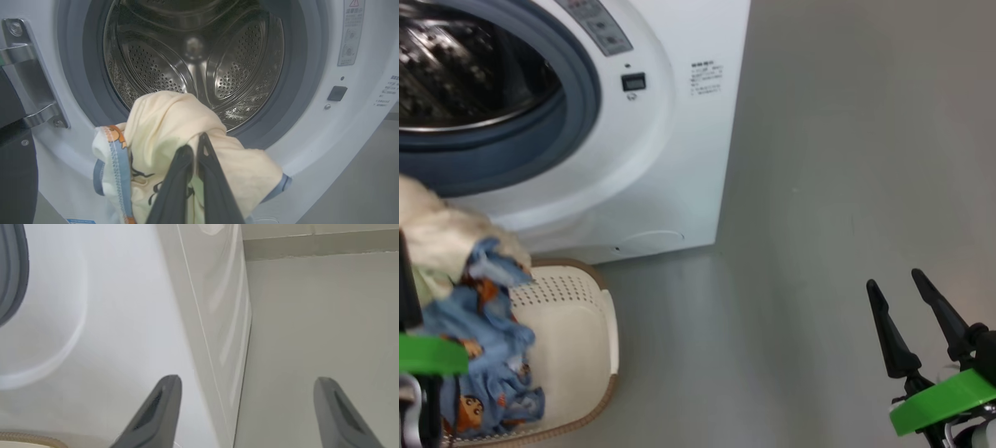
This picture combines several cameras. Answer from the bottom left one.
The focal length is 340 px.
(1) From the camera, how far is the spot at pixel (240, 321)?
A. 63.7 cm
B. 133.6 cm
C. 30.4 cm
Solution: A. 63.7 cm
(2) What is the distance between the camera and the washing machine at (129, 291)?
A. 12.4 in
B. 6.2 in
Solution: A. 12.4 in
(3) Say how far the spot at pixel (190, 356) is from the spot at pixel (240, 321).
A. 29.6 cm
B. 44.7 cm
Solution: A. 29.6 cm
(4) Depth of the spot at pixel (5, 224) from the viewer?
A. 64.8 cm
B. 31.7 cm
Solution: B. 31.7 cm
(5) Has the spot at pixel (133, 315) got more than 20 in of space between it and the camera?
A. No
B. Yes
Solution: A. No
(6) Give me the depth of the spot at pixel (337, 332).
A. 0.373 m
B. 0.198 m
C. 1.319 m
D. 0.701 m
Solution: D. 0.701 m
